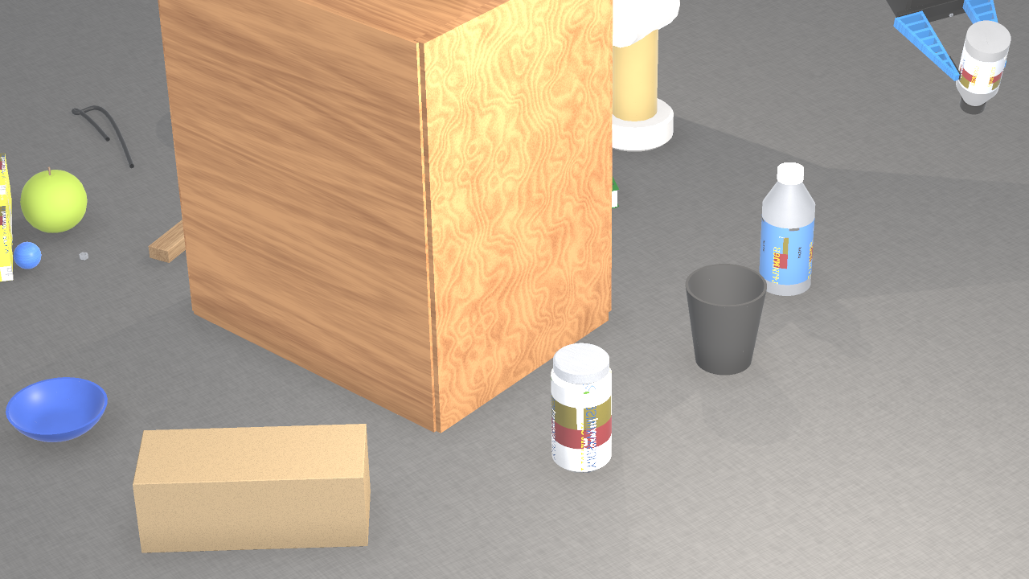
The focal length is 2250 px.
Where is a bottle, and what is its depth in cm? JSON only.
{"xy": [787, 233], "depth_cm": 255.5}
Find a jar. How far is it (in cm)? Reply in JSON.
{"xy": [581, 408], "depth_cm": 226.4}
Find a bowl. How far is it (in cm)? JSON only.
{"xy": [57, 408], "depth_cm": 242.2}
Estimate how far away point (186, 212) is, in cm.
251.4
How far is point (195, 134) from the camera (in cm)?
244.0
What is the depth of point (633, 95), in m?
2.88
